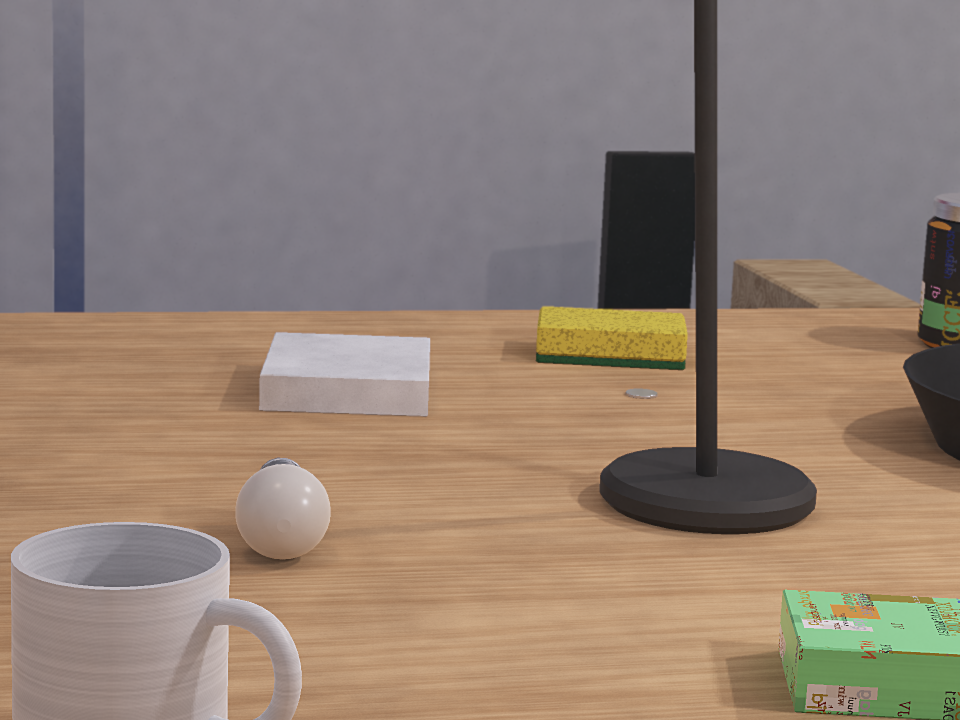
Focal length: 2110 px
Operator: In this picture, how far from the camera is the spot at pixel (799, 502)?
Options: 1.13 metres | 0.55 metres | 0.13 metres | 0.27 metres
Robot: 1.13 metres
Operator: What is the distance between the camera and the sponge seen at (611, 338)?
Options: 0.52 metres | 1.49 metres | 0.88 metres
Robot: 1.49 metres
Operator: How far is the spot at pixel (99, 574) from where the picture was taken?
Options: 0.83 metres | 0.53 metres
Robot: 0.83 metres
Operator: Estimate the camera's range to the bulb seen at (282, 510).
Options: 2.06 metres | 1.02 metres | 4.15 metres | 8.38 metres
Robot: 1.02 metres
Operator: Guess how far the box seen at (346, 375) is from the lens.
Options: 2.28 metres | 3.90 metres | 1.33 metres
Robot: 1.33 metres
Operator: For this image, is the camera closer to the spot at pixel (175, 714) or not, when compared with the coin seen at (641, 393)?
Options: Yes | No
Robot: Yes
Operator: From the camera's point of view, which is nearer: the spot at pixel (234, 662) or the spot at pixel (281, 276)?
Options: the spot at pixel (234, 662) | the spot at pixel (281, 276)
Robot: the spot at pixel (234, 662)
